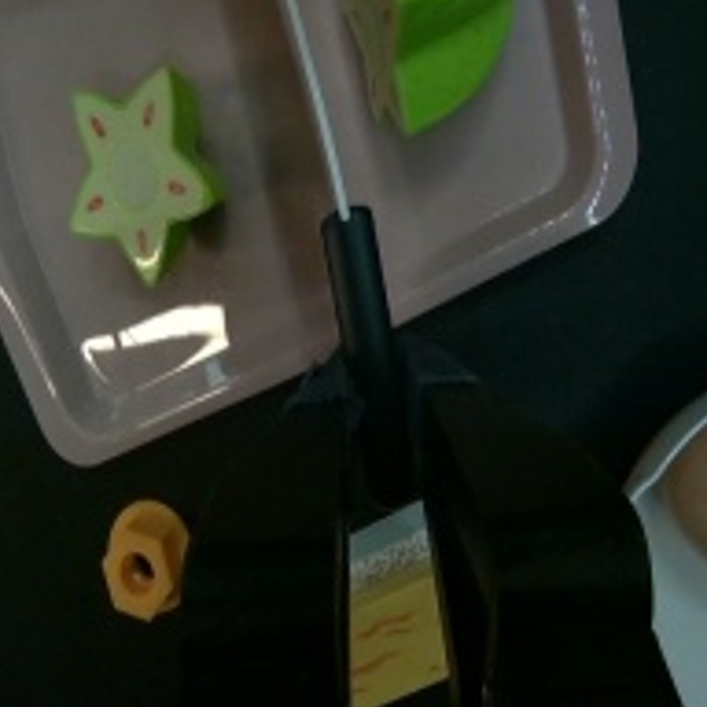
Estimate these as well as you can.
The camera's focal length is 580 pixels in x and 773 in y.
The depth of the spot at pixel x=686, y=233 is 18.0 cm.
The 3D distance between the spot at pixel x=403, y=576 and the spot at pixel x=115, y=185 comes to 12.9 cm.
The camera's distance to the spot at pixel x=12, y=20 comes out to 19.9 cm.
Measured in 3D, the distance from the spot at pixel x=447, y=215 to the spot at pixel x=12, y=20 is 16.1 cm.
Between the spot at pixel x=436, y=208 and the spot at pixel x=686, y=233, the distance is 7.9 cm.
